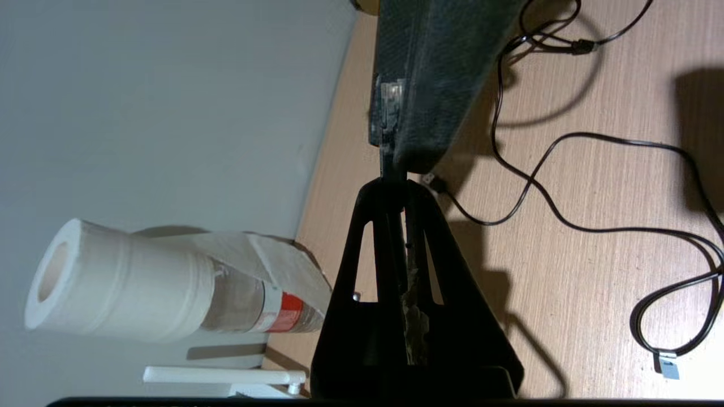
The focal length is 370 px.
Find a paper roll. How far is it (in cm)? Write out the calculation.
Location: (121, 287)
Edges: (109, 336), (137, 235)
Apparent size = sqrt((137 - 109)^2 + (336 - 235)^2) = 105 px
True size ≈ 7.3 cm
Depth = focal length * true size / apparent size = 370 * 7.3 / 105 = 25.7 cm
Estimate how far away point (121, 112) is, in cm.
34.7
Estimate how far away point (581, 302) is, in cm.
32.4
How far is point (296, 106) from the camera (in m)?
0.520
